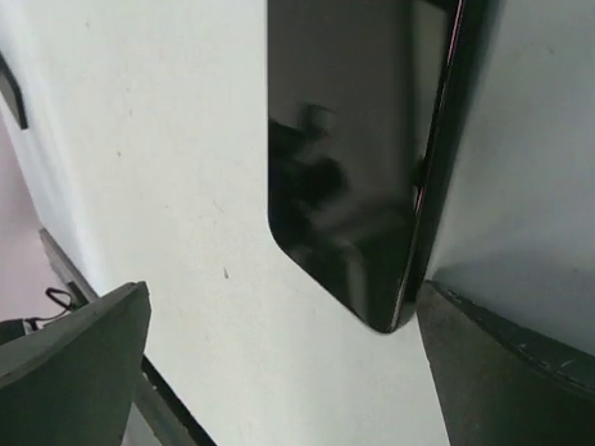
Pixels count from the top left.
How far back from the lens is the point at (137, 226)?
~0.374 m
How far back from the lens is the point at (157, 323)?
~0.431 m
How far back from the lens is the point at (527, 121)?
~0.105 m
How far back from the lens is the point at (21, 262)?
~0.944 m
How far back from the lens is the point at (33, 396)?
~0.081 m
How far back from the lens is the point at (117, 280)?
~0.508 m
